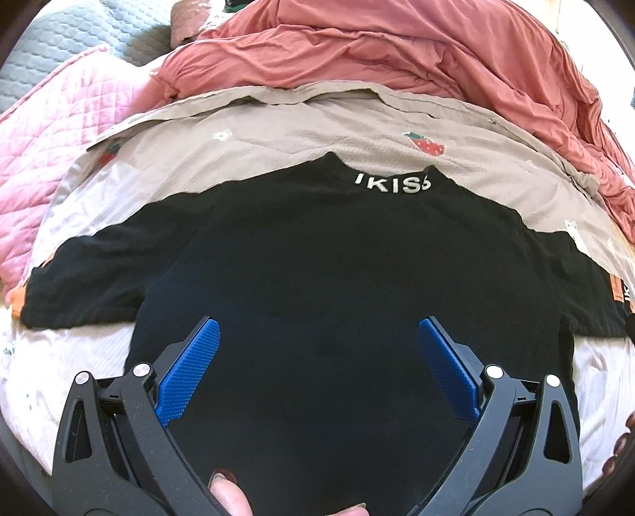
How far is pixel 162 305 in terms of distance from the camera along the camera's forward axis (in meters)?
0.167

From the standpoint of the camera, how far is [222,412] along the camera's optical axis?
0.129 metres

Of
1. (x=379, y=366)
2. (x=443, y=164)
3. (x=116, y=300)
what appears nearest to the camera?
(x=379, y=366)

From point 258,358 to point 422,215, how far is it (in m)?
0.203

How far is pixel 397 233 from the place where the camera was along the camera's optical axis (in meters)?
0.220

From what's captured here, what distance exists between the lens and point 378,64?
395 mm

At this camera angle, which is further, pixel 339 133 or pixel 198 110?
pixel 198 110

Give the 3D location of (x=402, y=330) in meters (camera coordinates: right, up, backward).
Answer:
(0.063, -0.057, -0.168)

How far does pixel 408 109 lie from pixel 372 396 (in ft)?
1.506

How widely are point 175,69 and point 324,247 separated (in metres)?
0.631

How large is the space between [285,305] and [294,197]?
0.113 metres

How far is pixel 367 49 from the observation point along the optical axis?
35.9cm

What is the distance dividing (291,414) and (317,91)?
0.466m

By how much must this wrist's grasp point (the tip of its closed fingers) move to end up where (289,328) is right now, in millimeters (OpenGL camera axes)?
(-20, -19, -38)

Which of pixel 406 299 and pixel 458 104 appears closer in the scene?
pixel 406 299

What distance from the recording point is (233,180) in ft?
0.850

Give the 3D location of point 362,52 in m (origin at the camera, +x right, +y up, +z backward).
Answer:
(0.092, 0.408, -0.366)

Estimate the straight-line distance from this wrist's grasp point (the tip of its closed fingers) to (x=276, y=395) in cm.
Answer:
6.4

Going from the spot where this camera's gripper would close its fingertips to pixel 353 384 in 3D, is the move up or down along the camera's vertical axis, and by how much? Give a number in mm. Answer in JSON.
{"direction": "down", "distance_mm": 52}

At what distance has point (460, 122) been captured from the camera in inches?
14.40

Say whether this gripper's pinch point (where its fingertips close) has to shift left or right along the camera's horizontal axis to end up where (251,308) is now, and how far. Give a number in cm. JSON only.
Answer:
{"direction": "left", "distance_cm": 4.9}

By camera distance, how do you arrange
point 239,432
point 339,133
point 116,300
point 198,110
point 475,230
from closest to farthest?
point 239,432 → point 116,300 → point 475,230 → point 339,133 → point 198,110

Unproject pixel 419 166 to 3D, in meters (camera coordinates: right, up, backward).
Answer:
(0.134, 0.113, -0.285)

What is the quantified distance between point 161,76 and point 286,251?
2.229 feet

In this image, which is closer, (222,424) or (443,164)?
(222,424)

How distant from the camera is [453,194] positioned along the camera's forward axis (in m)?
0.253

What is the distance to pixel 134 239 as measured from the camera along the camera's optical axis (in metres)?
0.211
